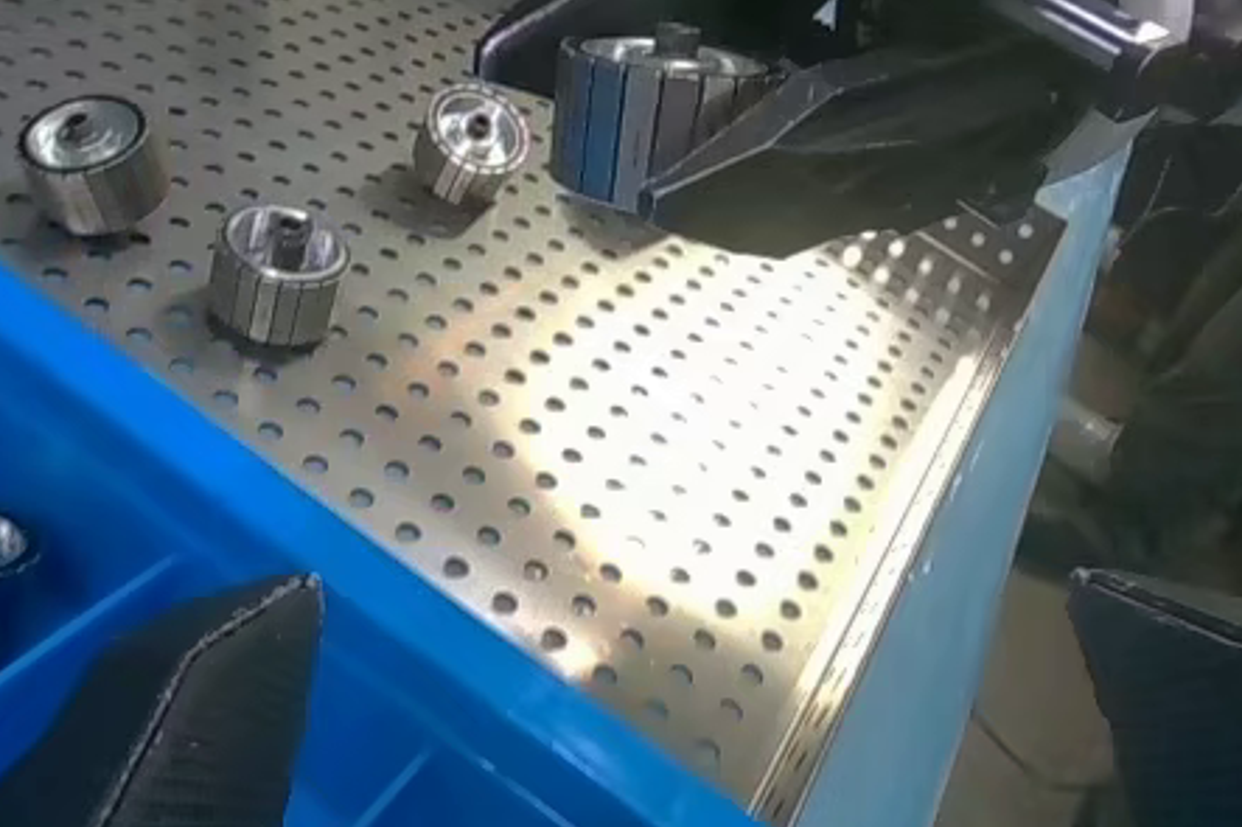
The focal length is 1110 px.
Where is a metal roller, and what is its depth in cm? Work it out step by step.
Pixel: (640, 102)
Opposite edges: (553, 166), (699, 39)
Apparent size = sqrt((699 - 553)^2 + (166 - 39)^2) = 194 px
True size ≈ 2.9 cm
Distance from the camera = focal length * true size / apparent size = 1110 * 2.9 / 194 = 16.6 cm
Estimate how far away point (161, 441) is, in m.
0.19
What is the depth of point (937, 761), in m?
0.29
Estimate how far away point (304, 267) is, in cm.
29.6
